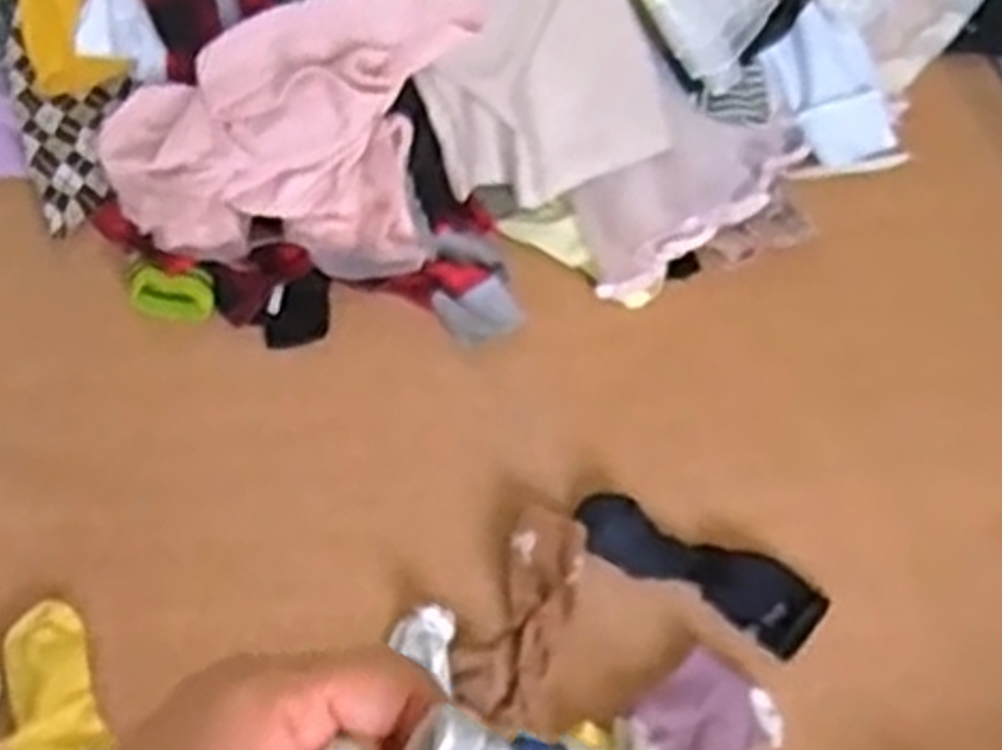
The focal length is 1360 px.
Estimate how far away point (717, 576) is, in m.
0.983
